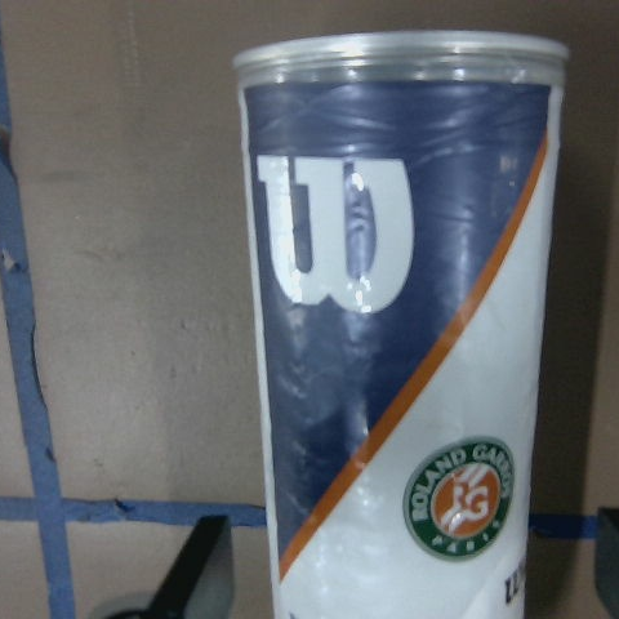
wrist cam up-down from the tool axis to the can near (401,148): up 9.4 centimeters
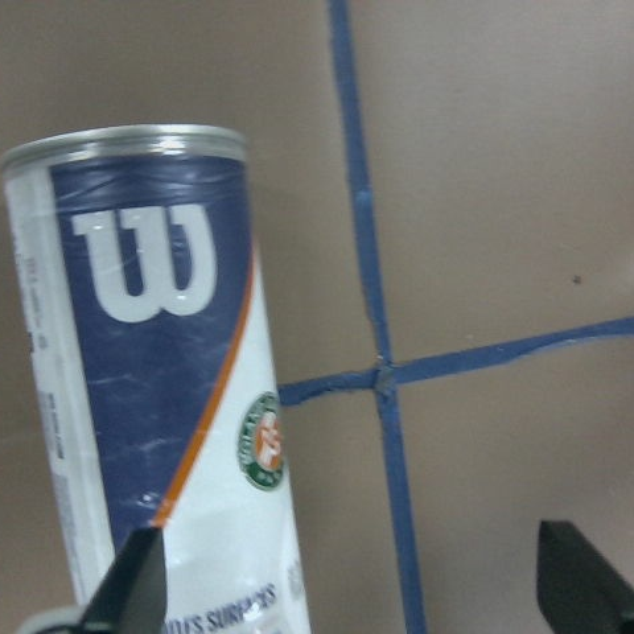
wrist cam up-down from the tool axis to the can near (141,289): up 6.6 centimeters
